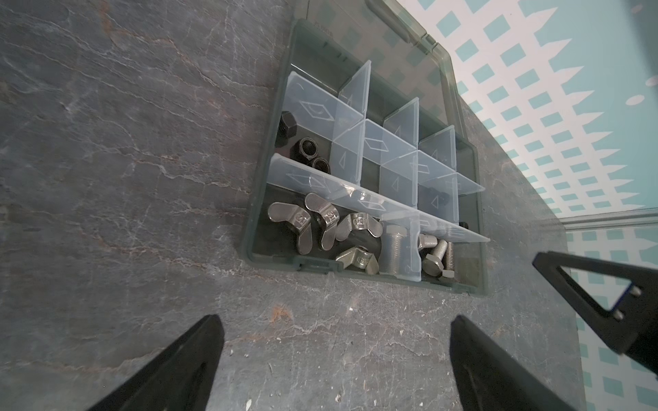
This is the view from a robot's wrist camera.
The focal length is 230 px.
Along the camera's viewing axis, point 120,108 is 16 centimeters out.
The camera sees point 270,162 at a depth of 16 centimeters.
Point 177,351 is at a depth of 8 centimeters.
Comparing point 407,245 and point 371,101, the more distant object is point 371,101.
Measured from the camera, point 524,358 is 41 centimeters away.
